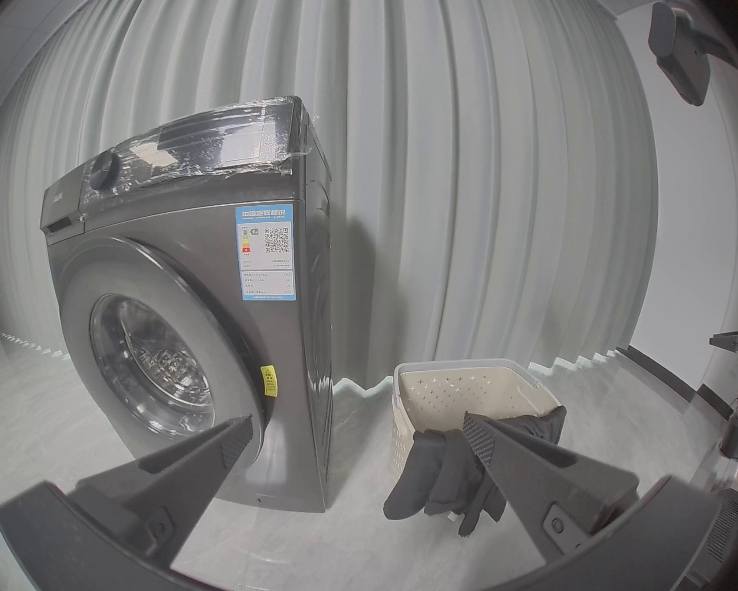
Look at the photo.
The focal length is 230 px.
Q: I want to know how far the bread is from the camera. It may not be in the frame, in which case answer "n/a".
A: n/a
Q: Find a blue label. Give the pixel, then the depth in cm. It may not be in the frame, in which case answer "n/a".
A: x=265, y=253, 23.6 cm
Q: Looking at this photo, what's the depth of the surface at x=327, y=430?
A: 52.0 cm
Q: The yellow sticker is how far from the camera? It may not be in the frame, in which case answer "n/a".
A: 28.6 cm
